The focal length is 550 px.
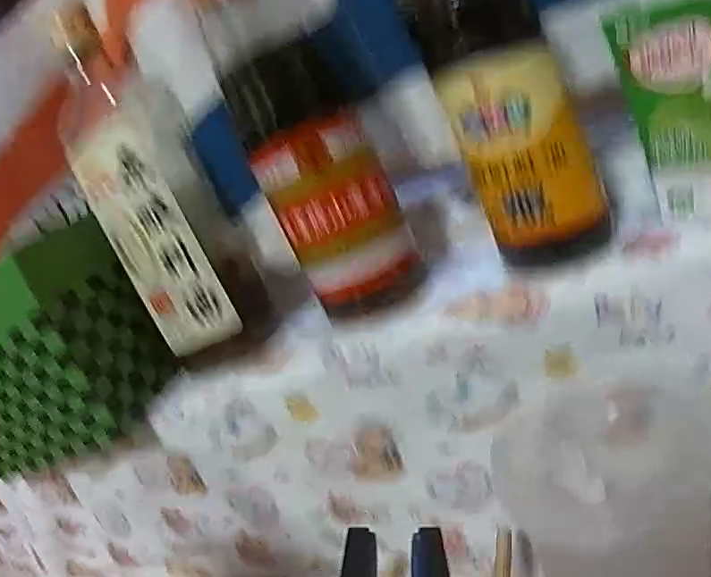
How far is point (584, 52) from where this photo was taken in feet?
0.829

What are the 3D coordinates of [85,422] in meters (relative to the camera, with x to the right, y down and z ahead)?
(-0.166, 0.074, 0.298)

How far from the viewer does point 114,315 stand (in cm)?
31.8

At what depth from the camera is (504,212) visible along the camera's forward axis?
0.241 metres

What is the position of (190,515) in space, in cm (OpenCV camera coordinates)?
(-11.5, 15.0, 33.7)

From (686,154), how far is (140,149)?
27.5 cm

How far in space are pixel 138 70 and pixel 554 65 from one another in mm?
234

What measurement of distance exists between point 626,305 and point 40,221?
44.6 cm

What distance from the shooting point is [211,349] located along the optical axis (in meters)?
0.320

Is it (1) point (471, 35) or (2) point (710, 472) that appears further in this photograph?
(1) point (471, 35)

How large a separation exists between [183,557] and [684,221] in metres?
0.393

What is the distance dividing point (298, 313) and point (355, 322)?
0.225ft

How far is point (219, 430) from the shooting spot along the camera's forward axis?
11.84 inches

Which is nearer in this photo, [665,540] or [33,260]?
[665,540]

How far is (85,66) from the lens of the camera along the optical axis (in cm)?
28.7

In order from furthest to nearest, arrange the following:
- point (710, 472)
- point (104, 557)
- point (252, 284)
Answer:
point (104, 557)
point (252, 284)
point (710, 472)

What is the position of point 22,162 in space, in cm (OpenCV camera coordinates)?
(-26.1, -11.3, 37.0)

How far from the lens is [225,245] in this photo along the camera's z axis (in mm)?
317

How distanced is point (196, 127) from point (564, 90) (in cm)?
20.2

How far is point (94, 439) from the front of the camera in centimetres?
30.2

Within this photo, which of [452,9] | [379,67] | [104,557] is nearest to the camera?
[452,9]

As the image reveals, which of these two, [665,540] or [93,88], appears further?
[93,88]

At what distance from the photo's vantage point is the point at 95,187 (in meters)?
0.296
